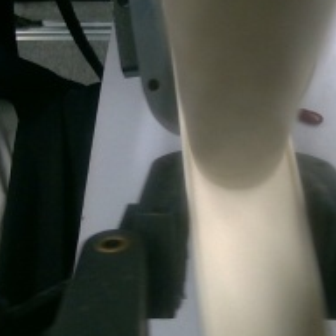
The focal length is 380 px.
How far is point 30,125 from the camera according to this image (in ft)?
1.047

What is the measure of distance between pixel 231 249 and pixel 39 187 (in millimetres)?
221

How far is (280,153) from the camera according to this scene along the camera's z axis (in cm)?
9.3

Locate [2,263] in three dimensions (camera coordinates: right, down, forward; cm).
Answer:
(-9.7, 5.6, 23.4)

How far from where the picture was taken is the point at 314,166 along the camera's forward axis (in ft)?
0.309

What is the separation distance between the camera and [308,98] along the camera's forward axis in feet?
0.808

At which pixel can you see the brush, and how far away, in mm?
(249, 226), 85 mm

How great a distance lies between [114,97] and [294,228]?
0.645 feet

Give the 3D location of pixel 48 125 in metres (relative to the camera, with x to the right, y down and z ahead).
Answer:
(-0.095, -0.034, 0.317)

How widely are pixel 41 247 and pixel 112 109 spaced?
0.329 ft

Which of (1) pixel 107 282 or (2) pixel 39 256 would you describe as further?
(2) pixel 39 256

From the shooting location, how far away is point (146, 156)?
230mm

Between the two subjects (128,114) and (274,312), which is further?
(128,114)

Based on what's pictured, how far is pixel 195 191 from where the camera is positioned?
3.65 inches

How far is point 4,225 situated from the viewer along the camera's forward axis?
0.248 metres

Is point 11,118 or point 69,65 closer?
point 11,118

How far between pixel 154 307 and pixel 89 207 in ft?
0.463

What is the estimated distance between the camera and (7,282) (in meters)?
0.231
